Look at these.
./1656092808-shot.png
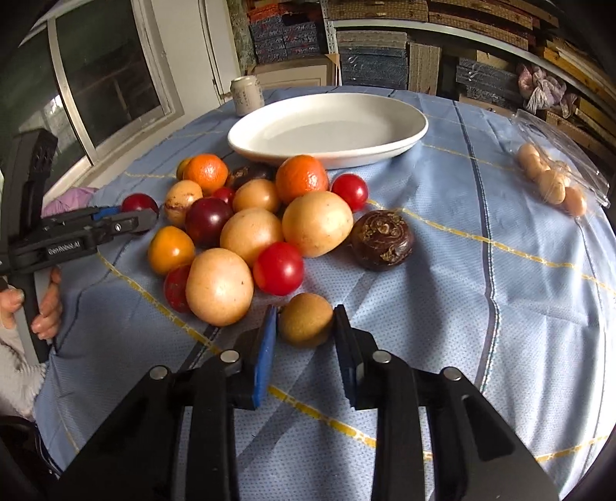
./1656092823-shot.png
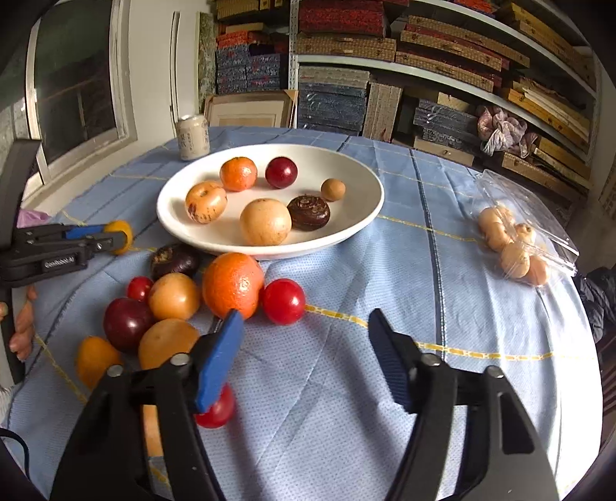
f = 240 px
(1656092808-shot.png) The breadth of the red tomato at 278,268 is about 3.1 centimeters.
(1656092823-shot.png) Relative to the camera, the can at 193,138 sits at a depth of 37.7 centimeters.
